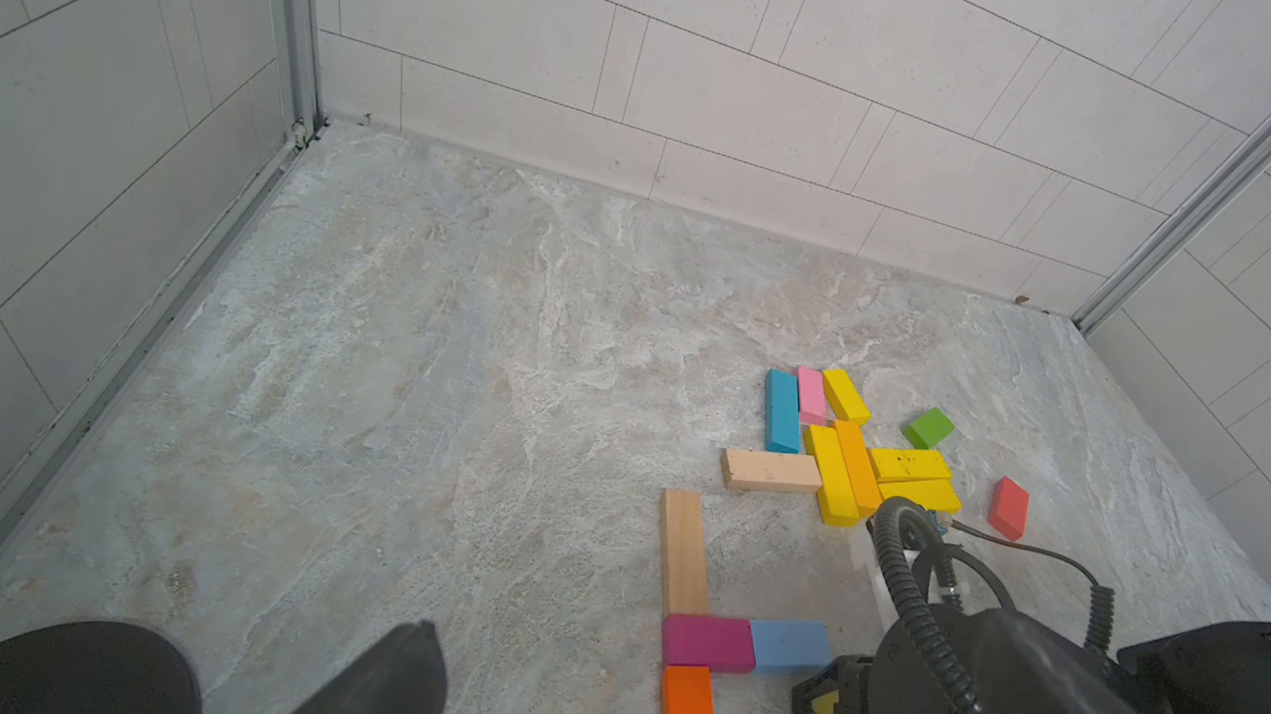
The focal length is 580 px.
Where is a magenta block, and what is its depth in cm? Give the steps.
Position in the image: (711, 642)
Edges: (662, 641), (753, 646)
Size in the image = √((753 - 662)² + (646 - 641)²) = 91 px
Real size ≈ 6.2 cm
Distance from the camera = focal length × real size / size in the image = 580 × 6.2 / 91 = 39.5 cm
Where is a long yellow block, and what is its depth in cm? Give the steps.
Position in the image: (837, 506)
Edges: (818, 426), (843, 526)
Size in the image = √((843 - 818)² + (526 - 426)²) = 103 px
Real size ≈ 8.7 cm
Distance from the camera = focal length × real size / size in the image = 580 × 8.7 / 103 = 49.0 cm
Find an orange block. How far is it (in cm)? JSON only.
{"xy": [688, 689], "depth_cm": 34.8}
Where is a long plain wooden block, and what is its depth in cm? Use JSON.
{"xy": [682, 502], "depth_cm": 43.1}
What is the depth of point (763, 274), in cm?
69.6
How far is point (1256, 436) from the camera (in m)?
0.753
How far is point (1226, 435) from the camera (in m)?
0.785
